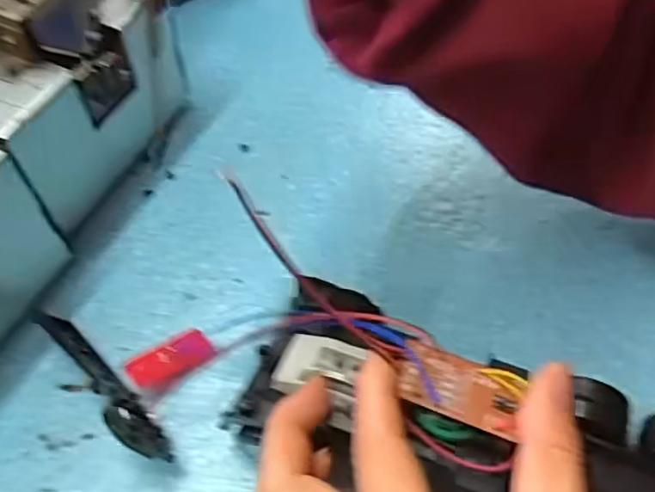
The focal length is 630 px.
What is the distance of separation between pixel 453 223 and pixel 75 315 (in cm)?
19.5

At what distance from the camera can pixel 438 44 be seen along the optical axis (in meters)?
0.21

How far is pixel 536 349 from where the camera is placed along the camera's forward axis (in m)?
0.29

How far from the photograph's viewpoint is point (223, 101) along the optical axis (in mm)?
391

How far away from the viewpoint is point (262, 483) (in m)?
0.20

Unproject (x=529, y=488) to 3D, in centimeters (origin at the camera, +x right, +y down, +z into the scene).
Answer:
(6.0, 7.2, 18.9)

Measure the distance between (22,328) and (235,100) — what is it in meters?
0.18

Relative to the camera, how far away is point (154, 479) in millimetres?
259

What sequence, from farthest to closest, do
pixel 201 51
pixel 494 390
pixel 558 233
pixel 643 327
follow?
pixel 201 51, pixel 558 233, pixel 643 327, pixel 494 390

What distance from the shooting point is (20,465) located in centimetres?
26.4

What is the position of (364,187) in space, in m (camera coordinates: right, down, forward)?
(0.021, -0.033, 0.351)

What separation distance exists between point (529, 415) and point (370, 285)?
12.3 centimetres

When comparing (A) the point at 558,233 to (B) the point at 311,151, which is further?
(B) the point at 311,151

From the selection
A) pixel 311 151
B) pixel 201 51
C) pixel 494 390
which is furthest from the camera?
pixel 201 51

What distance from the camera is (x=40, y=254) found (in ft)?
1.02

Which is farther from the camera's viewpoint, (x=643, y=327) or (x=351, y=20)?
(x=643, y=327)

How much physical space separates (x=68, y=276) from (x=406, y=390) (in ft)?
0.61

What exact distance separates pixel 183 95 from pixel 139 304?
0.478ft

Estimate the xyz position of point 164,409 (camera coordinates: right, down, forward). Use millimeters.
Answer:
(-71, 72, 277)

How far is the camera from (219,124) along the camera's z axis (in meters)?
0.38

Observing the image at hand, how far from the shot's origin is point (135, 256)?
0.33 m

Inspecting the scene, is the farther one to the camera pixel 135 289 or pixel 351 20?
pixel 135 289

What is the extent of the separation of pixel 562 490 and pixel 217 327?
169mm
